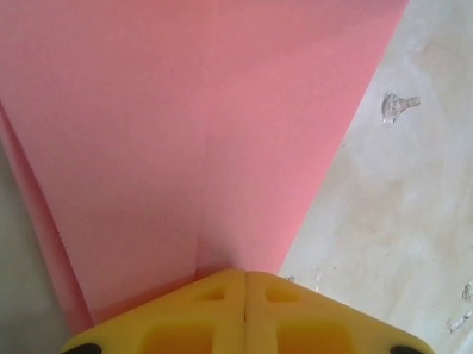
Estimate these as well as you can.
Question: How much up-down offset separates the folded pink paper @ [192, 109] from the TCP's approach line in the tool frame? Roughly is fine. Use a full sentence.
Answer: The up/down offset of the folded pink paper @ [192, 109] from the tool axis, in the gripper frame, is 0.04 m up.

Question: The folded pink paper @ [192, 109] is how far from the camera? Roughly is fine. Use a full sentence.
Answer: Seen from the camera, the folded pink paper @ [192, 109] lies at a depth of 0.09 m.

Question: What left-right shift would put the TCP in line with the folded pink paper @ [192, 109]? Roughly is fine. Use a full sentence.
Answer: The horizontal offset in the image from the tool tip to the folded pink paper @ [192, 109] is 0.01 m to the left.

